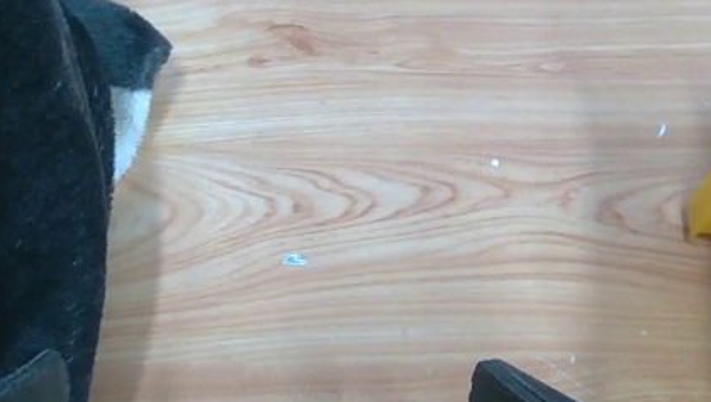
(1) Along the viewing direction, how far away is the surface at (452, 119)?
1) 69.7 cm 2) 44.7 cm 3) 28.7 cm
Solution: 3
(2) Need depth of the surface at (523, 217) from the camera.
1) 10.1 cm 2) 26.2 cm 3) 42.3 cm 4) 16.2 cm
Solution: 2
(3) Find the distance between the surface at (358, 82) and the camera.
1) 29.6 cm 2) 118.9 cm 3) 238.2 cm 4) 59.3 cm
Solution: 1
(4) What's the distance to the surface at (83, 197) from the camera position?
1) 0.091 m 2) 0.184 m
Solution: 2
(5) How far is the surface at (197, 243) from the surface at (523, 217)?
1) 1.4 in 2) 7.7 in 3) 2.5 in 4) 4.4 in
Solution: 4
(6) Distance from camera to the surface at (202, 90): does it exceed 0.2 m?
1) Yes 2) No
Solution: 1
